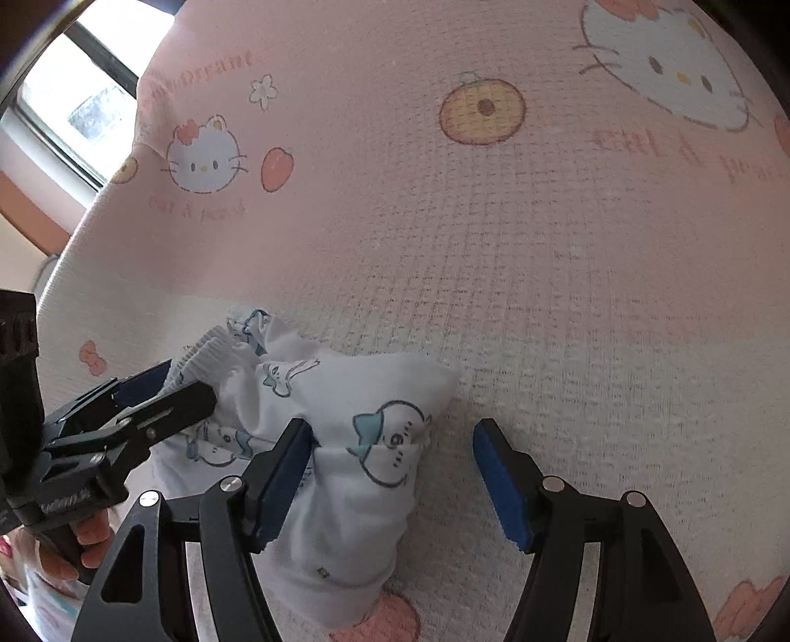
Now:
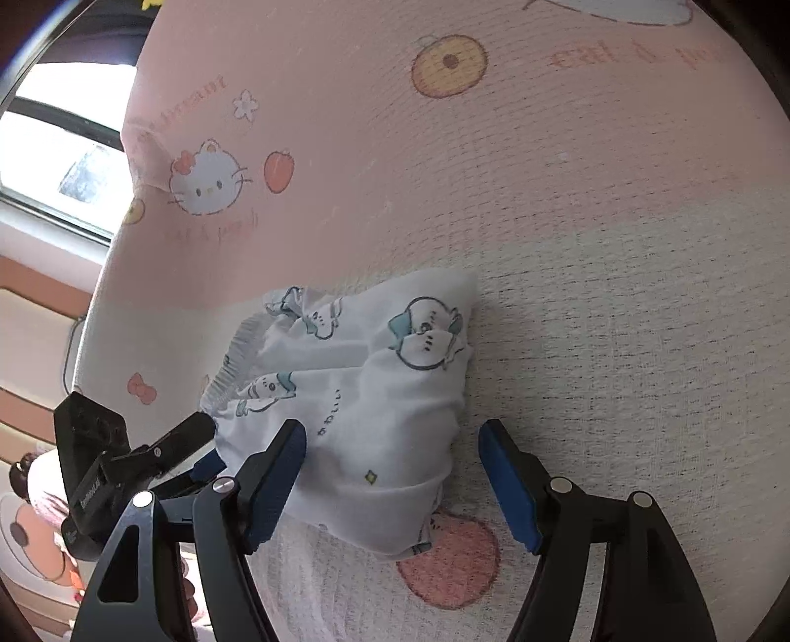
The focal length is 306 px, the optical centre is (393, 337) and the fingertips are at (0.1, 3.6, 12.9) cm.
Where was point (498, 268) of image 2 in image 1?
[476, 360]
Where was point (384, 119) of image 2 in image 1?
[398, 148]
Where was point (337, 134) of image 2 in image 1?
[346, 149]
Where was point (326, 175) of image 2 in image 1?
[323, 190]
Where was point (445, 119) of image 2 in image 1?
[461, 169]
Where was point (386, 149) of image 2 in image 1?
[391, 183]
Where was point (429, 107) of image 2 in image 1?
[448, 150]
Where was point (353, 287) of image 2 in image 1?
[322, 329]
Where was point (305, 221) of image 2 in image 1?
[290, 234]
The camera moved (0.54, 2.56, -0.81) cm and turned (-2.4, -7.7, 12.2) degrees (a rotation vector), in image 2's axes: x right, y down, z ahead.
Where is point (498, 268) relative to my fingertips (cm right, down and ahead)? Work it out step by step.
Same point in image 1: (476, 360)
Lens distortion: small
Without the rotation = (476, 360) rotated by (2.4, 7.7, -12.2) degrees = (523, 325)
Disparity in y = 325 − 268 = 57 px
Pixels from centre = 325 − 337 = -12 px
Depth = (focal length × move down − pixels from centre × move ahead) ÷ disparity = (306 × 2.56 − (-12) × (-0.81)) ÷ 57 = (783.36 − 9.72) ÷ 57 = 773.64 ÷ 57 = 13.6 cm
Right of the camera ≈ 4.9 cm
Down from the camera ≈ -3.2 cm
From the fingertips = (right, down, depth) − fingertips = (4.9, -3.2, 13.6) − (0.1, 3.6, 12.9) = (4.8, -6.8, 0.7) cm
Would closing now pinch that exact spot? no
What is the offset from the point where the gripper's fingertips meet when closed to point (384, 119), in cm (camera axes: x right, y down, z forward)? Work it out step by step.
Same point in image 1: (398, 148)
Lens distortion: too large to triangulate
Depth by eye ≈ 19.8 cm
Right of the camera ≈ -0.8 cm
Down from the camera ≈ -17.4 cm
From the fingertips = (right, down, depth) − fingertips = (-0.8, -17.4, 19.8) − (0.1, 3.6, 12.9) = (-0.9, -21.0, 6.9) cm
Would closing now pinch that exact spot? no
